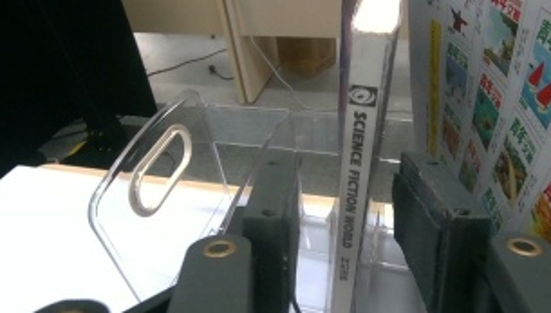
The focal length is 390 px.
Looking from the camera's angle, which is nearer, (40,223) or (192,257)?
(192,257)

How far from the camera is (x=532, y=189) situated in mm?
122

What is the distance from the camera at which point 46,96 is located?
1514 mm

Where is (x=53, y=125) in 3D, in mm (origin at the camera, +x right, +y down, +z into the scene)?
(-836, -116, 1571)

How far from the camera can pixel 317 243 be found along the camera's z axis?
14.34 inches

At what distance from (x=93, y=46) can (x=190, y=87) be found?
2.140 feet

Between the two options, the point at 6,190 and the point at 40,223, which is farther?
the point at 6,190

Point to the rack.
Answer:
[158, 176]

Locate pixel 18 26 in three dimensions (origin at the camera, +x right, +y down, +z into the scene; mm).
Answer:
(-828, -423, 1358)

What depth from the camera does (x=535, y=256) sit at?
61mm

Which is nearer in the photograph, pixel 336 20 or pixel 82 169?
pixel 82 169

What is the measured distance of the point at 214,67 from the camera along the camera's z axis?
6.958 feet

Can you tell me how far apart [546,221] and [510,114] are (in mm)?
43

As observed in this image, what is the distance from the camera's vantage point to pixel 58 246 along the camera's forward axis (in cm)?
41.5

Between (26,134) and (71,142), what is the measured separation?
175 mm

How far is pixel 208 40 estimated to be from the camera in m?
2.399

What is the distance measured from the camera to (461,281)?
2.86 inches

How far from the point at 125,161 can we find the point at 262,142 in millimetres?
117
